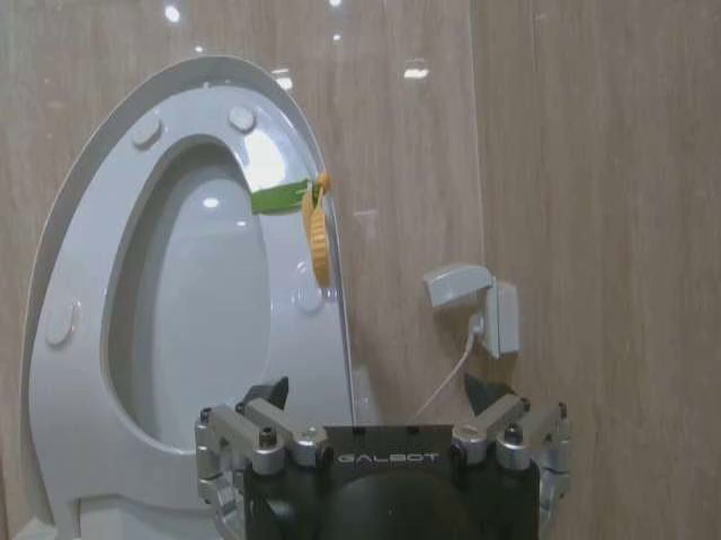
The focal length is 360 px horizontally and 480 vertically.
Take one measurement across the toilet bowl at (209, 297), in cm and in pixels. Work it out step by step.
Actual size ≈ 37.5 cm
Opposite edges: (28, 314), (340, 285)
Apparent size = √((340 - 28)² + (314 - 285)²) = 313 px
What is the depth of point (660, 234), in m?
0.324
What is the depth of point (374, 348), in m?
0.715
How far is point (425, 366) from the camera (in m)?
0.707
